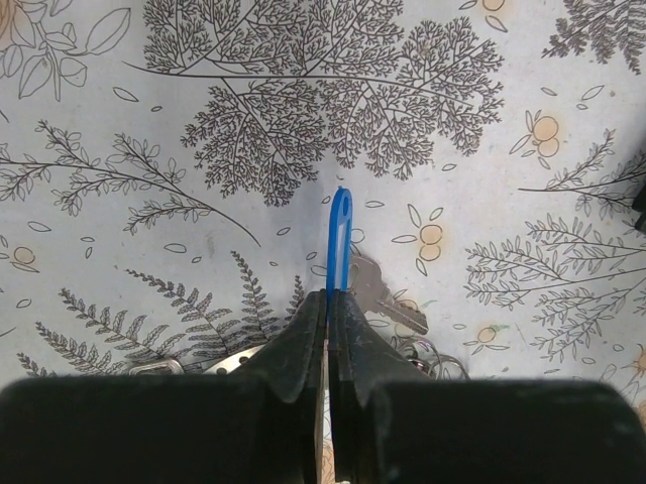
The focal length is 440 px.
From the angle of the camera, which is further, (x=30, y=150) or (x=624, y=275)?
(x=624, y=275)

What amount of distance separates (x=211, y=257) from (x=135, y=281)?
3.3 cm

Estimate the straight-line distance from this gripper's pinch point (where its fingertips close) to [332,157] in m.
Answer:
0.06

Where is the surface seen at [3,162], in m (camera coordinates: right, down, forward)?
(-0.117, -0.029, 0.163)

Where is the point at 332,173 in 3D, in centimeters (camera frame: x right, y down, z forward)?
(0.4, -2.7, 17.0)

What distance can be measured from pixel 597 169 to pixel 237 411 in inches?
7.53

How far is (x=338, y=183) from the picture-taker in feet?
0.56

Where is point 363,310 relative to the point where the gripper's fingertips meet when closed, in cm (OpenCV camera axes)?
(1.4, 0.9, 4.0)

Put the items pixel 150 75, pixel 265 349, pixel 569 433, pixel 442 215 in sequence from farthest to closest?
1. pixel 442 215
2. pixel 150 75
3. pixel 265 349
4. pixel 569 433

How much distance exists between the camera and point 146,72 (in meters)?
0.15

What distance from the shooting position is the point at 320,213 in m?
0.17

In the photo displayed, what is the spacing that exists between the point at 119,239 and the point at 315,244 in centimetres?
7.8

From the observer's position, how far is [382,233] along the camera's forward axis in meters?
0.18

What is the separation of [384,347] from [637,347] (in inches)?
7.19

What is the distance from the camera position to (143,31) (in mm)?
151

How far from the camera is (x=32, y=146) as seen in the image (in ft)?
0.53

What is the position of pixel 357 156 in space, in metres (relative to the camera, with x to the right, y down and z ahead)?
(0.014, -0.033, 0.168)

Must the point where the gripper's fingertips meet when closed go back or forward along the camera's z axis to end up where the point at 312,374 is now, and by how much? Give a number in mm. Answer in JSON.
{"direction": "back", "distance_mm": 71}

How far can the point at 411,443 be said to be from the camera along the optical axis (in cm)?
3.0

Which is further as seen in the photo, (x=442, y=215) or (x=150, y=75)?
(x=442, y=215)

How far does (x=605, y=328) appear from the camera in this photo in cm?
20.0

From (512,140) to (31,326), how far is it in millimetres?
211

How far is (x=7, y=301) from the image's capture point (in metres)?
0.18

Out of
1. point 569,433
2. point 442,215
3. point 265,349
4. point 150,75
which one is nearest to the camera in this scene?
point 569,433

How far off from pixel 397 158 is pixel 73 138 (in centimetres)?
12.0

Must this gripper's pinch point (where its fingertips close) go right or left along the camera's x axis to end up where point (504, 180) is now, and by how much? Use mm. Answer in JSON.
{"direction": "right", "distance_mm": 70}

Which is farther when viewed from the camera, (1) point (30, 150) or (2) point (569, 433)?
(1) point (30, 150)
